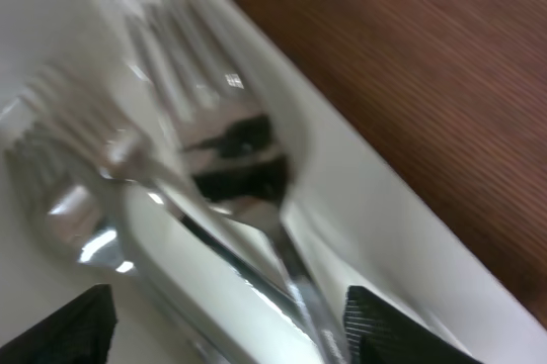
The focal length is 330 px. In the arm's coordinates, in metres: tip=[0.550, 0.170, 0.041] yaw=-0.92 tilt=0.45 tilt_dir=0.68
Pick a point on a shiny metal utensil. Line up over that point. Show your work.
Shiny metal utensil: pixel (221, 127)
Where the gripper would land: (227, 268)
Gap right in the image ≈ -0.002 m
Gap up in the image ≈ 0.049 m
Image right, in the arm's axes = (cos(yaw), sin(yaw)) = (cos(-0.92), sin(-0.92)) = (0.606, -0.796)
Image up, in the arm's axes = (-sin(yaw), cos(yaw)) = (0.796, 0.606)
Move = gap right · image right + gap up · image up = -0.002 · (0.606, -0.796) + 0.049 · (0.796, 0.606) = (0.038, 0.031) m
Target = tip + move = (0.550, 0.170) + (0.038, 0.031) = (0.588, 0.201) m
Length of the move = √(0.038² + 0.031²) = 0.049 m
Already lined up (within 0.02 m)? 0.049 ≥ 0.02, so no
